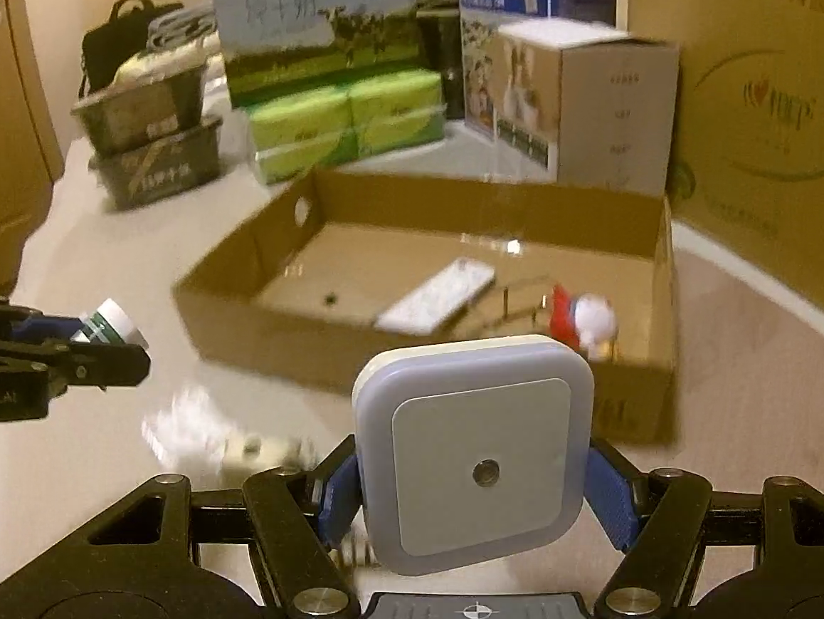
Query: Is the white square night-light's width under 0.13 metres?
Result: yes
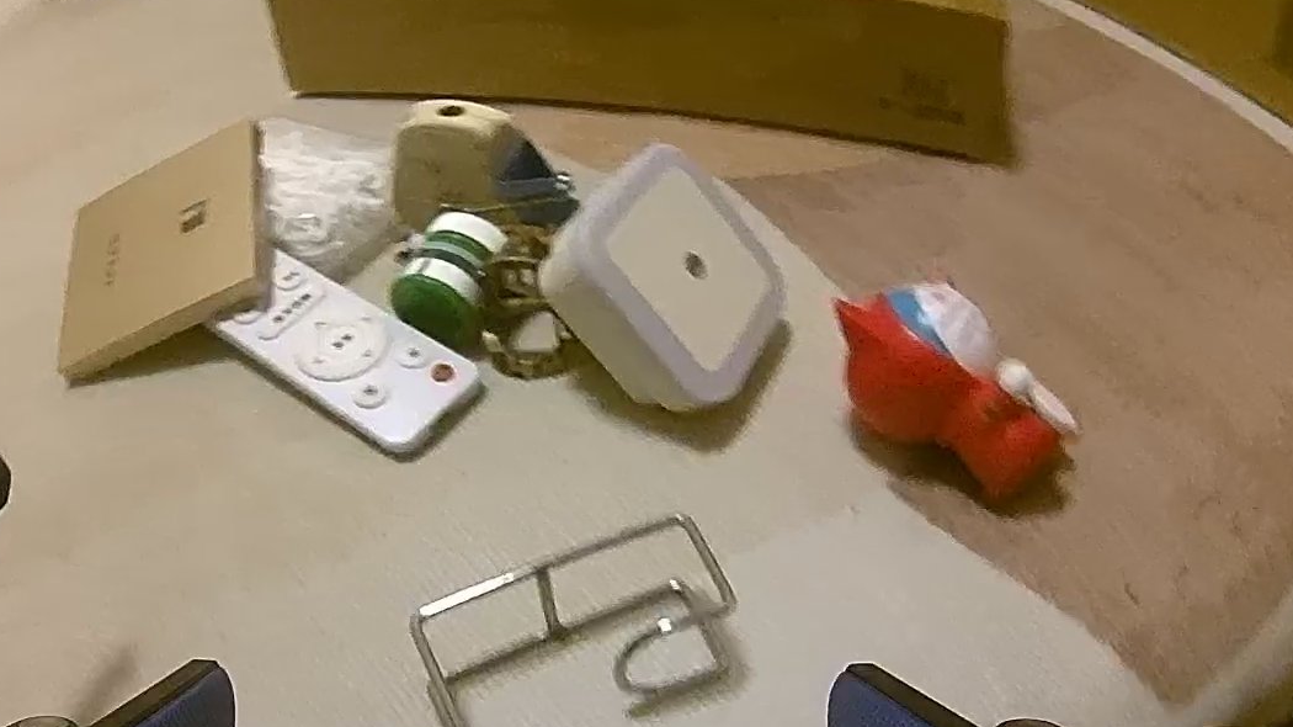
Query: Is the white case at (659, 277)'s width under 0.03 metres?
Result: no
